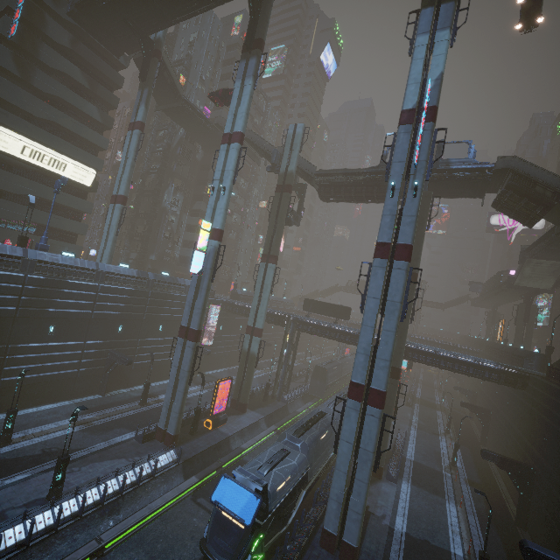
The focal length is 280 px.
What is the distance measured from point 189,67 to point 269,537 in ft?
206

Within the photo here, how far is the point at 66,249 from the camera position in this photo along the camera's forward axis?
117 ft

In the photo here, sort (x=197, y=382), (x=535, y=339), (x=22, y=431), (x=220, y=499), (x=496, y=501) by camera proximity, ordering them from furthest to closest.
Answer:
(x=535, y=339) → (x=197, y=382) → (x=496, y=501) → (x=22, y=431) → (x=220, y=499)

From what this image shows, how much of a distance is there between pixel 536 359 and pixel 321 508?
28.6m

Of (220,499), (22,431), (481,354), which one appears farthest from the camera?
(481,354)

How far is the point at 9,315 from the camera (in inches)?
906

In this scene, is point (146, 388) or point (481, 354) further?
point (481, 354)

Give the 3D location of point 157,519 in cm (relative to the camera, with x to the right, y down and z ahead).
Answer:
(-789, 1536, 1797)

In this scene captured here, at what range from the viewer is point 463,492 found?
1035 inches

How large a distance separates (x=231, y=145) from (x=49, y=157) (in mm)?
23534

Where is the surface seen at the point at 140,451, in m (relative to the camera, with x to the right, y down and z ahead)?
(-11.21, 13.82, 22.50)

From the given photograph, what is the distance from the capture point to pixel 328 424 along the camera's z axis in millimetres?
25219

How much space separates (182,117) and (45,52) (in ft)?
53.0

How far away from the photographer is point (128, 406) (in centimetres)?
2933

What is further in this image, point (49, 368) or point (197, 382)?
point (197, 382)

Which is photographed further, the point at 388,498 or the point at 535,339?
the point at 535,339

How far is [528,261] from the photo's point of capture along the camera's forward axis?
39.1 meters

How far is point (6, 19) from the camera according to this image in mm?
28328

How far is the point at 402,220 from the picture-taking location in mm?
17562

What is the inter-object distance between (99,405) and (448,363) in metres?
36.9

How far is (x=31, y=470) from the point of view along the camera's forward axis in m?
18.4

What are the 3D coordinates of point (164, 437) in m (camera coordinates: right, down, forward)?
(-9.84, 13.51, 23.95)

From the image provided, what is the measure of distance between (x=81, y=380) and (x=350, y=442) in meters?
27.5
